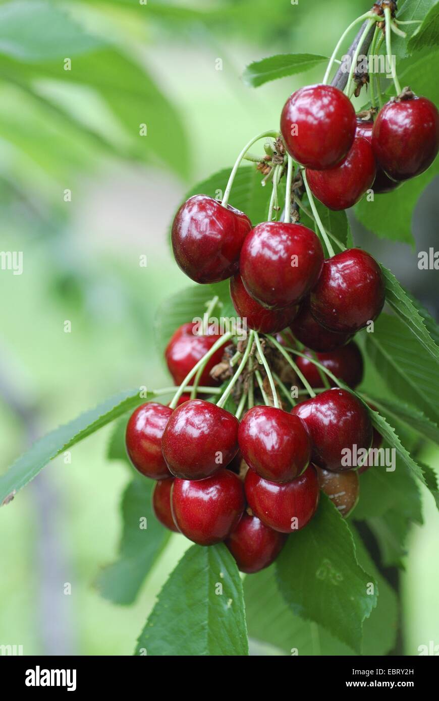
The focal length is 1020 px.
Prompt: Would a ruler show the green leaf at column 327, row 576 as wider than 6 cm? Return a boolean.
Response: False

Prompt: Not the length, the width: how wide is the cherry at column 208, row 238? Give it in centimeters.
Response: 2.4 cm wide.

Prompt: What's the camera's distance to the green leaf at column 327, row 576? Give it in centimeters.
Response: I'd estimate 31.1 cm.

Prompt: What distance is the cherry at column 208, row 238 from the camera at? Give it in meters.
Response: About 0.282 m.

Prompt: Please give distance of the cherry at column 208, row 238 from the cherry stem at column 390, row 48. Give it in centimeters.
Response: It's about 7.2 cm.

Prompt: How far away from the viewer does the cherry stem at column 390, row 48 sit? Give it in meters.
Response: Around 0.282 m.

